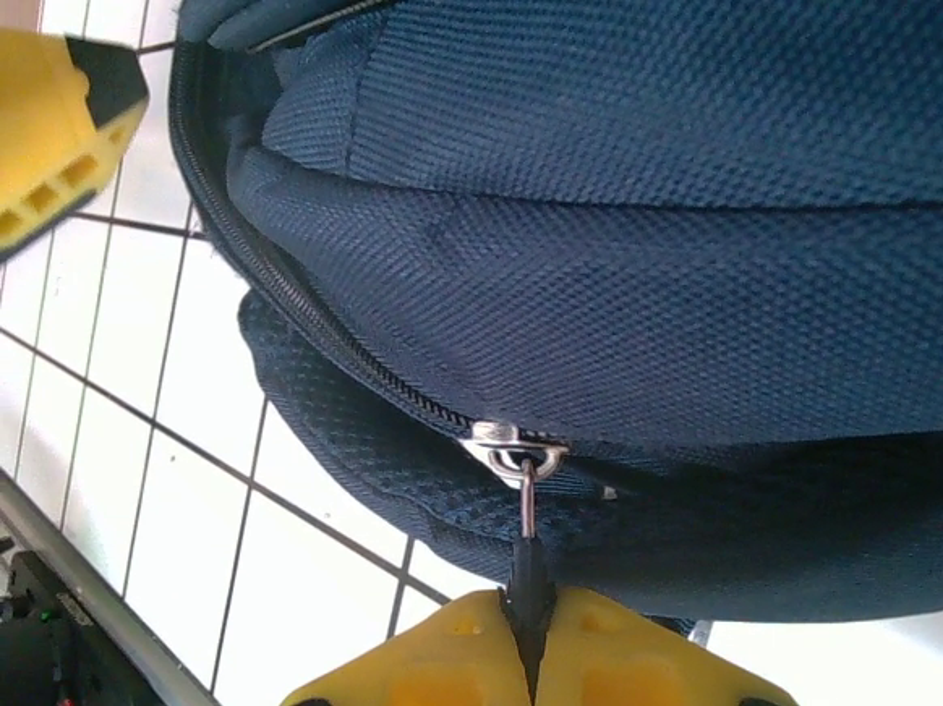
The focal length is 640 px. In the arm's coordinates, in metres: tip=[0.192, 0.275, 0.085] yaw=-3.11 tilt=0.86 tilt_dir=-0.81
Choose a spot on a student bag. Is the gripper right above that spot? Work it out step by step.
Student bag: pixel (648, 211)
Where the gripper would land: (722, 571)
Error right in the picture ≈ 0.032 m (measured in the arm's xy plane; from this camera angle, the point appears left of the landing spot)
Error up in the picture ≈ 0.048 m
Picture right, in the arm's axes = (cos(yaw), sin(yaw)) = (cos(-3.11), sin(-3.11)) = (-1.000, -0.032)
Picture up, in the arm's axes = (-sin(yaw), cos(yaw)) = (0.032, -1.000)
Move = error right × picture right + error up × picture up = 0.032 × (-1.000, -0.032) + 0.048 × (0.032, -1.000) = (-0.030, -0.049) m
Target = tip + move = (0.192, 0.275) + (-0.030, -0.049) = (0.162, 0.226) m
Length of the move = √((-0.030)² + (-0.049)²) = 0.057 m
Lined up (within 0.02 m)? 0.057 ≥ 0.02, so no
